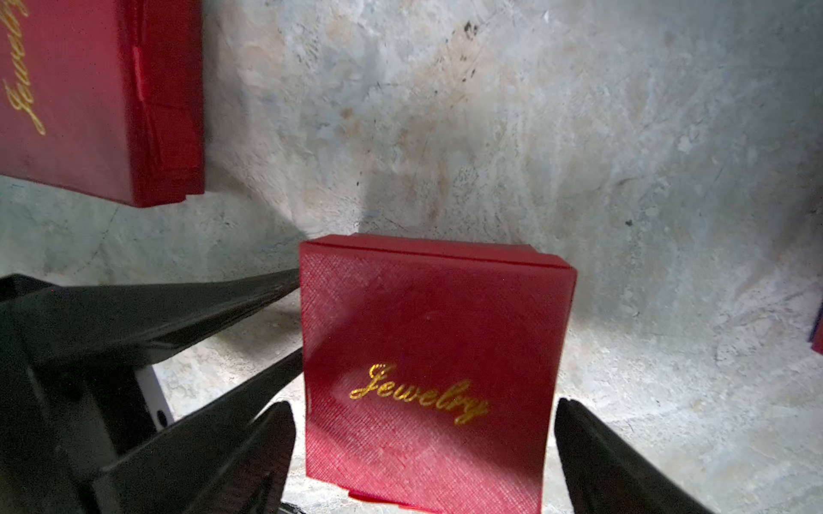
**side-to-side offset of the small red box at [431, 355] from fingertips
[cm] Just the number. Positive means left.**
-0.3

**How far does the small red box at [431, 355] lie from the point of view of this shot? [cm] Just the number.**
8.9

**How far is the small red box at [431, 355] from the tool's pointing line, up or down, in the wrist camera image? [cm] Just the number. Count up as positive.**
+2.2

